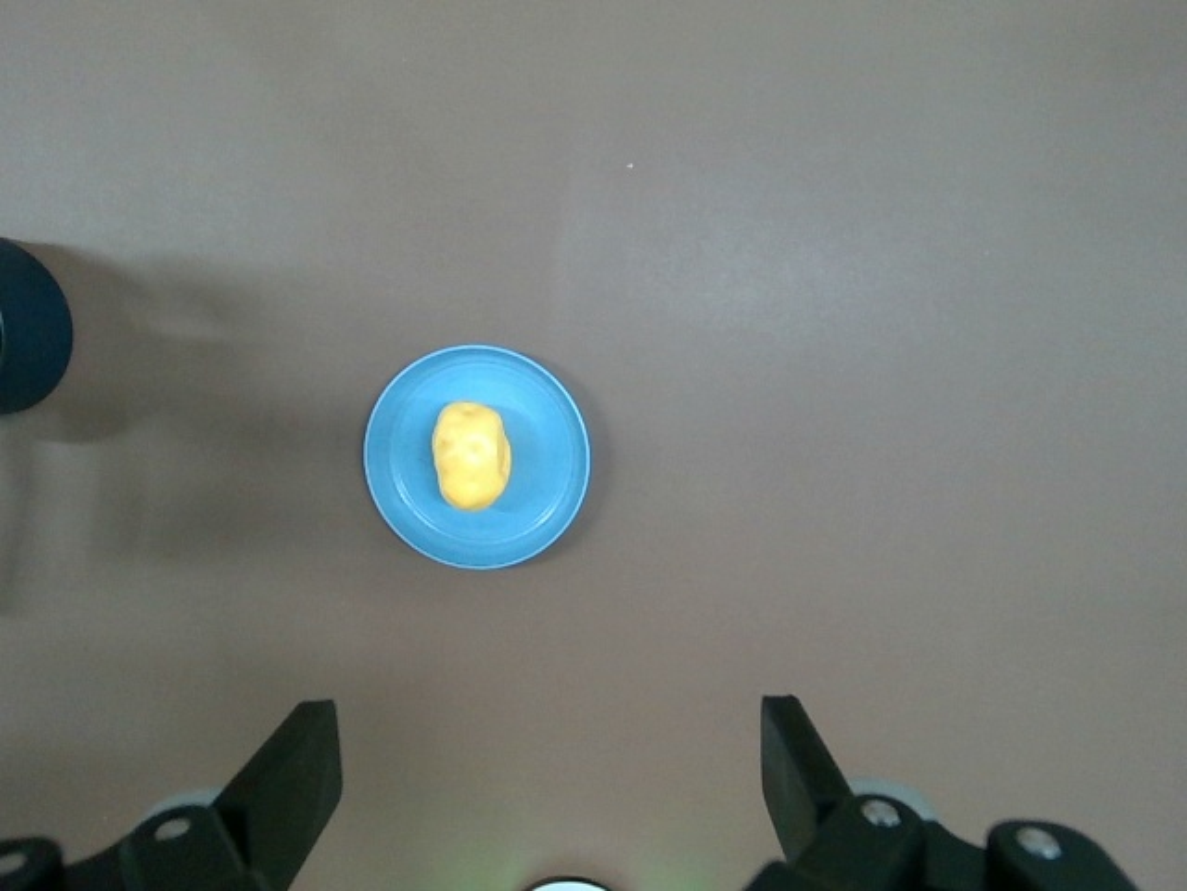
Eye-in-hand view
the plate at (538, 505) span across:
19.8 centimeters
